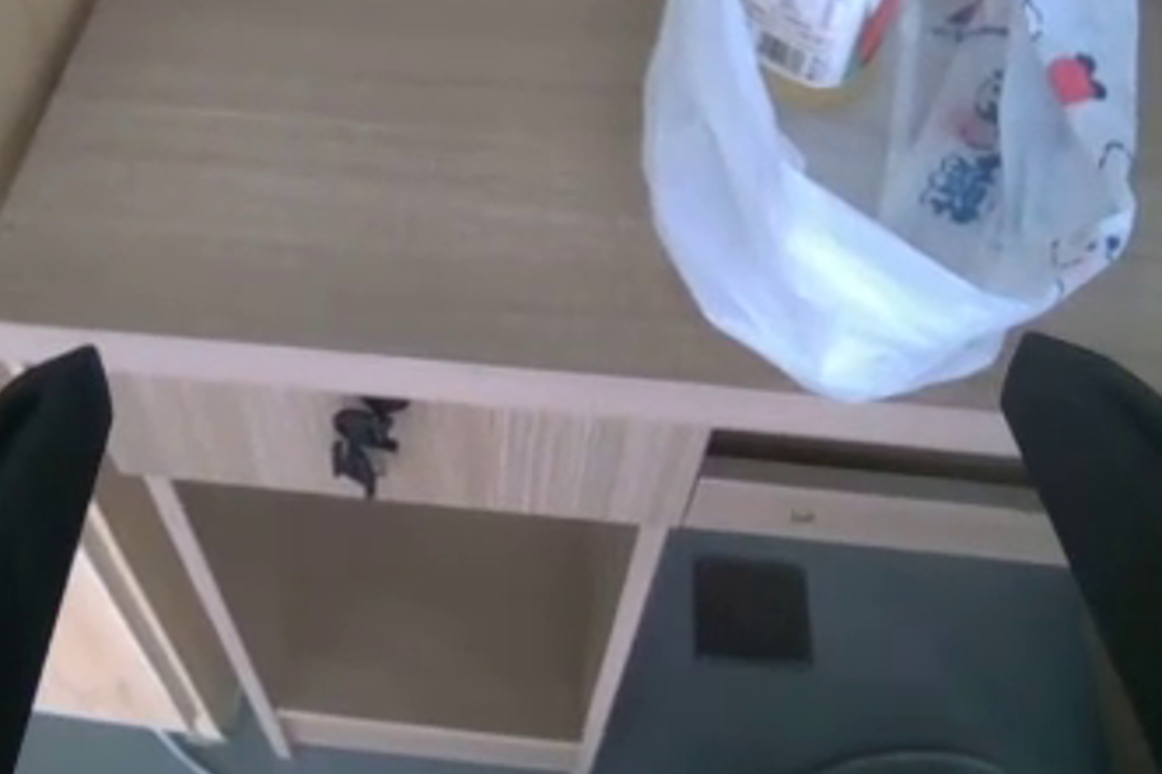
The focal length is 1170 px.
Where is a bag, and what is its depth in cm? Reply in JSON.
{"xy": [799, 204], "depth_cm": 39.0}
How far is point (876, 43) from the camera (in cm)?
54.3
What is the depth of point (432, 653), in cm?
105.0
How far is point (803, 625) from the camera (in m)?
1.188
